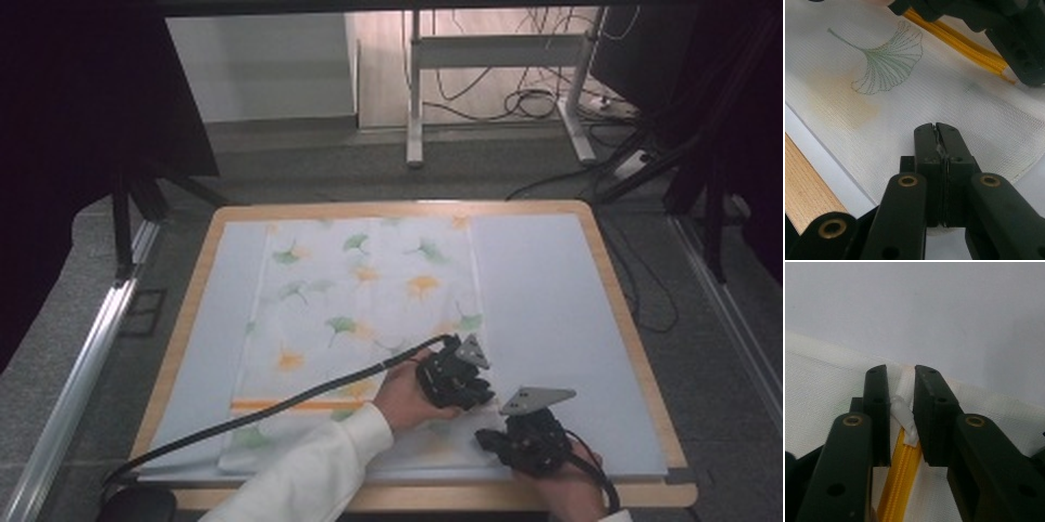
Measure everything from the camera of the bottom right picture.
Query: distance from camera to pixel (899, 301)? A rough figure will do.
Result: about 14 centimeters
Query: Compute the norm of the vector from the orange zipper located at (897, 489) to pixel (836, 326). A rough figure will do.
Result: about 9 centimeters
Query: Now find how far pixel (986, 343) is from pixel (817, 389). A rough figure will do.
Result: about 10 centimeters
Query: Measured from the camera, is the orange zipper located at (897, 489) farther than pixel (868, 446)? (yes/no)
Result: yes
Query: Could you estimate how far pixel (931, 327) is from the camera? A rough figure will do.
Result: about 14 centimeters
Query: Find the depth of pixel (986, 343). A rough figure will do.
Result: about 14 centimeters
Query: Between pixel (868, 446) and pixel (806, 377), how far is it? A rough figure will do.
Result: about 7 centimeters
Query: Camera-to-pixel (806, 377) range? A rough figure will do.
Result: about 11 centimeters
